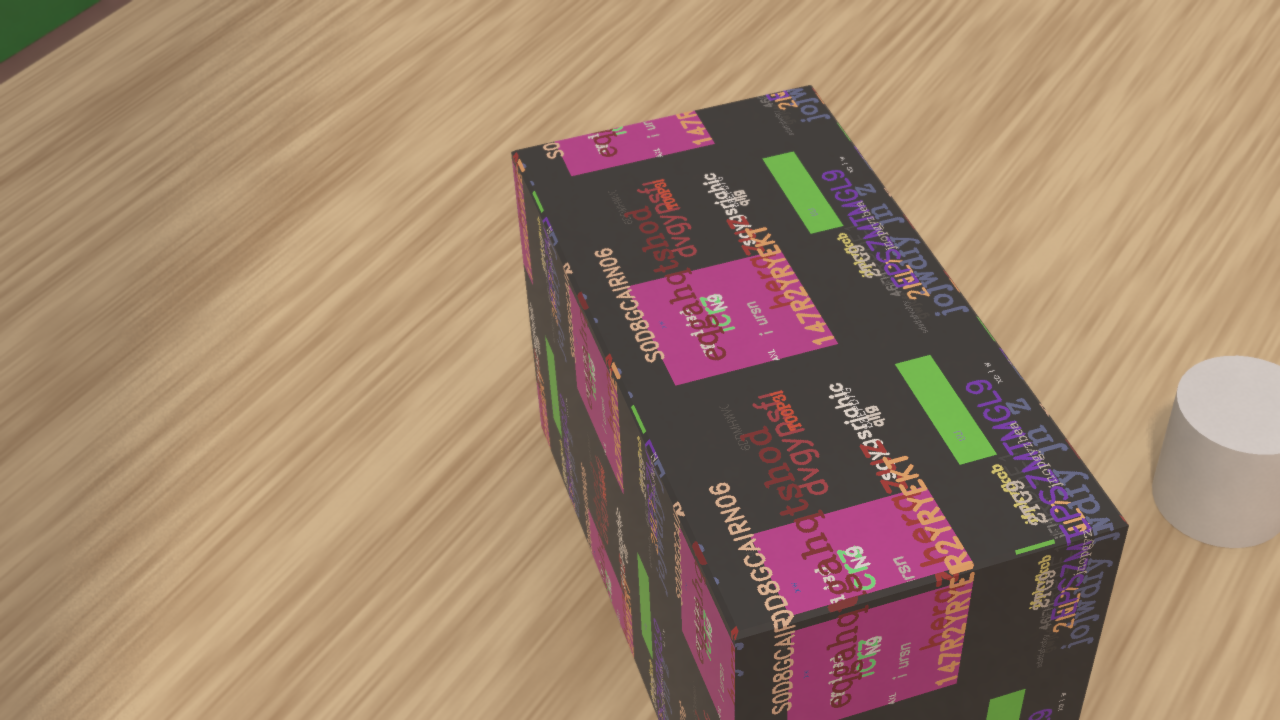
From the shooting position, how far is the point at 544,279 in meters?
0.316

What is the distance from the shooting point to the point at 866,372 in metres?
0.269

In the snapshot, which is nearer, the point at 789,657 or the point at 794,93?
the point at 789,657

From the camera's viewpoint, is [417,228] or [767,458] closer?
[767,458]

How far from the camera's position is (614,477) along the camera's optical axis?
0.294 metres

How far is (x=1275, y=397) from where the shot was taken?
0.330 metres

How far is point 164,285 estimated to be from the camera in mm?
411

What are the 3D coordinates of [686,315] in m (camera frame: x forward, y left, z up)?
(0.280, -0.008, 0.008)

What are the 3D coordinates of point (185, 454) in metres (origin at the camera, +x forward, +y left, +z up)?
(0.368, 0.101, -0.021)

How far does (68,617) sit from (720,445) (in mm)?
156

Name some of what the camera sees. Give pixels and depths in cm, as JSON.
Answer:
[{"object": "cap", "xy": [1223, 453], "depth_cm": 32.2}]

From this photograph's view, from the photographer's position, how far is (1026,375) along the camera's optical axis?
377 mm

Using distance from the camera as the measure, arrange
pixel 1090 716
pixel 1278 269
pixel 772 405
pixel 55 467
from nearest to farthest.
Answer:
pixel 772 405 → pixel 1090 716 → pixel 55 467 → pixel 1278 269

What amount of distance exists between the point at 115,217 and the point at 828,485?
0.824 feet

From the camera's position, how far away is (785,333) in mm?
276

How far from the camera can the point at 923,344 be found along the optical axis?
273mm

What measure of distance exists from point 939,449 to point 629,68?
243 mm

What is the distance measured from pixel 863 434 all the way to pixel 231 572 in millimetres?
150
